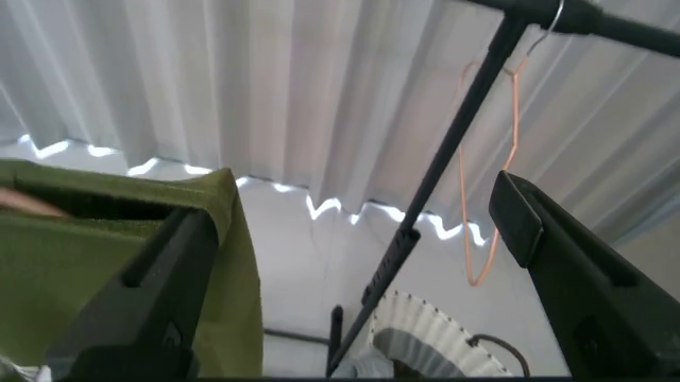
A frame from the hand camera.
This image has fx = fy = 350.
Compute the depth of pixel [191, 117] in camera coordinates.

132.9 centimeters

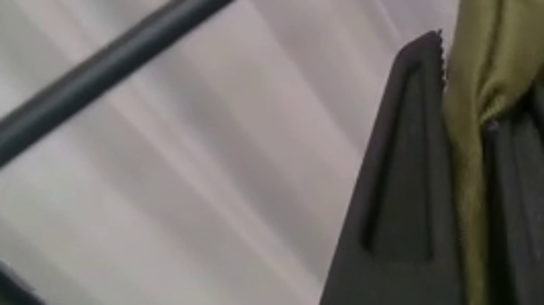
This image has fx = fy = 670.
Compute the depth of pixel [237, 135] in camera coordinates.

127.8 centimeters

